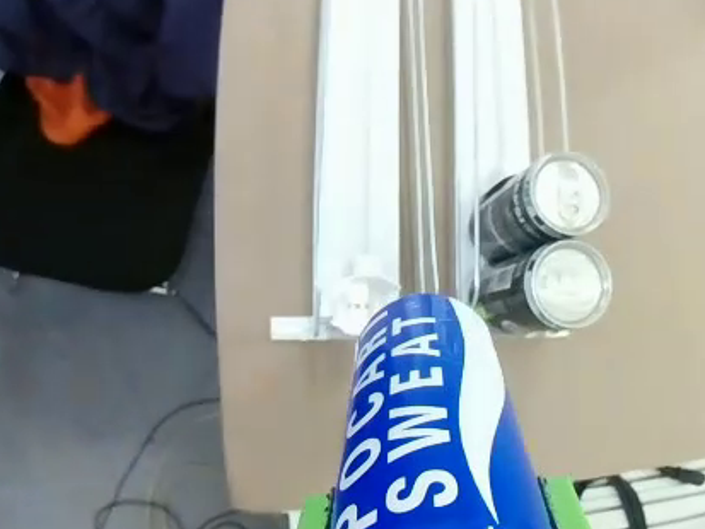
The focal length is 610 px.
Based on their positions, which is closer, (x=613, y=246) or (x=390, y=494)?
(x=390, y=494)

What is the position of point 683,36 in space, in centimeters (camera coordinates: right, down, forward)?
(34.0, -25.5, 56.2)

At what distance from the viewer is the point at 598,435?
49.5 cm

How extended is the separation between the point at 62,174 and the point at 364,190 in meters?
0.698

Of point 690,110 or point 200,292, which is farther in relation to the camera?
point 200,292

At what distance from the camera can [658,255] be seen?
0.523 meters

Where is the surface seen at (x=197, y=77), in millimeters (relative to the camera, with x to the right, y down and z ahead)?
(-243, -291, 913)

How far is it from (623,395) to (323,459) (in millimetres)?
271

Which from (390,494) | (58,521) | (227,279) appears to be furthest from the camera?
(58,521)

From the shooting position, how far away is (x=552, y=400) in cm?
49.5

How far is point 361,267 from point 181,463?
102.7 cm

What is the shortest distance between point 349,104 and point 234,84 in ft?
0.322

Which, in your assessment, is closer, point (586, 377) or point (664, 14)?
point (586, 377)

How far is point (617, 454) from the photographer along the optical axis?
0.494 meters

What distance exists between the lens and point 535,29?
21.31 inches

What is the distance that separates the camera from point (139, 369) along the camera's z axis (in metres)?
1.345

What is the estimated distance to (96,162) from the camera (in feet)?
3.217

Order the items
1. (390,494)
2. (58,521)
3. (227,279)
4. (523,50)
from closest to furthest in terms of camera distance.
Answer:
(390,494) < (227,279) < (523,50) < (58,521)

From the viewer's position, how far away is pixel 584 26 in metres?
0.548

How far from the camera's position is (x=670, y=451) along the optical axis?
1.637ft

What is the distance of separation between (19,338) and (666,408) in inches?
53.66

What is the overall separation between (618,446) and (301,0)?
48.9 cm

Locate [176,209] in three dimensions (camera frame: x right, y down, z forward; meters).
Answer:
(-0.295, -0.097, 1.009)
